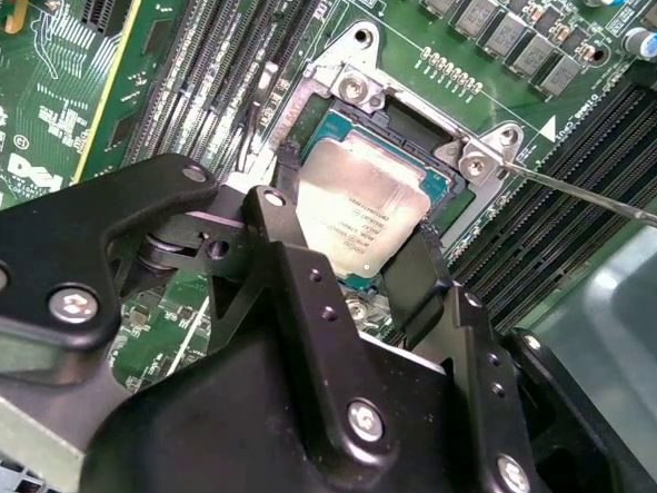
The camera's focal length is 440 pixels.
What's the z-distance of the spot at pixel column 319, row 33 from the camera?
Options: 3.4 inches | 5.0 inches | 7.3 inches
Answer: 5.0 inches
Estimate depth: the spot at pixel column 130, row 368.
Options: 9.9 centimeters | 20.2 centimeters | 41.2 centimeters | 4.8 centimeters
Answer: 20.2 centimeters
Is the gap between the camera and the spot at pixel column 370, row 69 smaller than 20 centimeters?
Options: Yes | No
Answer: Yes
